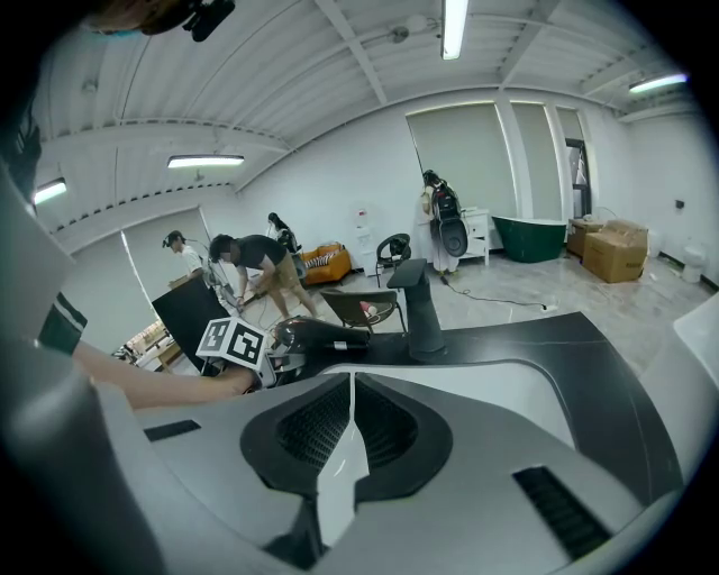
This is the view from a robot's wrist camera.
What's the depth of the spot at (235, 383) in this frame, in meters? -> 0.207 m
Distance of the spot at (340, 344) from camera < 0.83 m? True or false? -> true
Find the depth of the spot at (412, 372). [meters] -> 0.297 m
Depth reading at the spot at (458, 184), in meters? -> 2.247 m
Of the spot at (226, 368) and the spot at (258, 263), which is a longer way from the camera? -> the spot at (258, 263)
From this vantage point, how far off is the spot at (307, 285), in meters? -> 3.291 m
